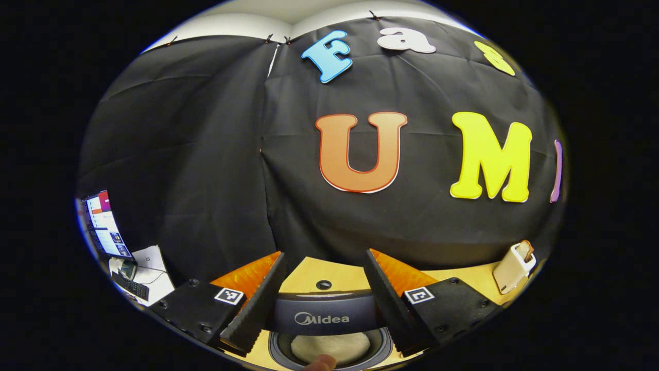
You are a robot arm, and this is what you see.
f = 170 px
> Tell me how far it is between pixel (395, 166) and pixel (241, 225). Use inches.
26.8
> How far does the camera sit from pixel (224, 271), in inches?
23.3
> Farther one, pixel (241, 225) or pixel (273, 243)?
pixel (273, 243)
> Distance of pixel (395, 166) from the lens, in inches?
18.3
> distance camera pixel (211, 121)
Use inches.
20.1
